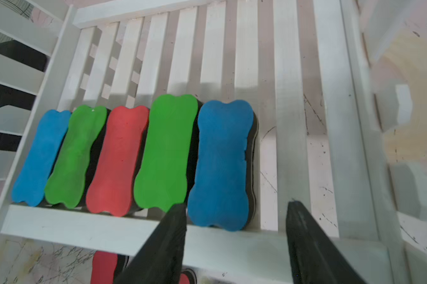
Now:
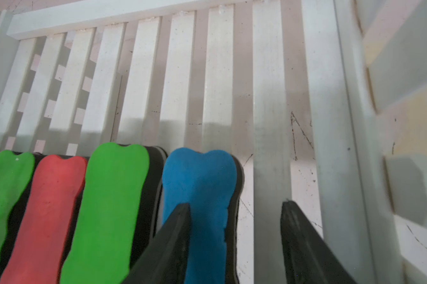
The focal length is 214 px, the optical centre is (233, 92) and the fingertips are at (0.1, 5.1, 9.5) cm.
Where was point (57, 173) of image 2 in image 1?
[125, 118]
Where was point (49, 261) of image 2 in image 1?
[124, 177]
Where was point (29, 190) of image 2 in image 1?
[104, 130]
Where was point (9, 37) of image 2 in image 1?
[74, 26]
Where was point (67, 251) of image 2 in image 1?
[138, 169]
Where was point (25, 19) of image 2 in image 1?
[87, 11]
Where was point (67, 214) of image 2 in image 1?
[136, 145]
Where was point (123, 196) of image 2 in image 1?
[179, 130]
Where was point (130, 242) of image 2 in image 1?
[186, 158]
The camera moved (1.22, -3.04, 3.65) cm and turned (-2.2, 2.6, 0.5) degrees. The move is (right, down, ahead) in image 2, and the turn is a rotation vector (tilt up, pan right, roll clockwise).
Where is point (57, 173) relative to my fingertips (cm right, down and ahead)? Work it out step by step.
In image 1: (125, 118)
Lens distortion: small
Without the rotation = (125, 118) rotated by (2.2, -2.6, -0.5) degrees = (113, 111)
Parallax in y = 111 − 173 = -62 px
Pixels from centre = 111 − 92 = 19 px
Depth = (focal length × move down − pixels from centre × move ahead) / parallax = (214 × (-3.04) − 19 × 3.65) / (-62) = (-650.56 − 69.35) / (-62) = -719.91 / (-62) = 11.6 cm
Right of the camera ≈ -9.6 cm
Down from the camera ≈ 4.1 cm
Offset = (right, down, depth) − fingertips = (-9.6, 4.1, 11.6) − (0.1, 5.1, 9.5) = (-9.7, -1.0, 2.1) cm
Would closing now pinch that exact spot? no
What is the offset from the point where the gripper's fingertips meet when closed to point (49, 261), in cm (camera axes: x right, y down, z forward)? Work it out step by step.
In image 1: (124, 177)
Lens distortion: small
Without the rotation = (124, 177) rotated by (2.2, -2.6, -0.5) degrees = (114, 171)
Parallax in y = 171 − 261 = -90 px
Pixels from centre = 171 − 92 = 79 px
Depth = (focal length × move down − pixels from centre × move ahead) / parallax = (214 × (-3.04) − 79 × 3.65) / (-90) = (-650.56 − 288.35) / (-90) = -938.91 / (-90) = 10.4 cm
Right of the camera ≈ -9.0 cm
Down from the camera ≈ 7.8 cm
Offset = (right, down, depth) − fingertips = (-9.0, 7.8, 10.4) − (0.1, 5.1, 9.5) = (-9.1, 2.7, 0.9) cm
Would closing now pinch that exact spot? no
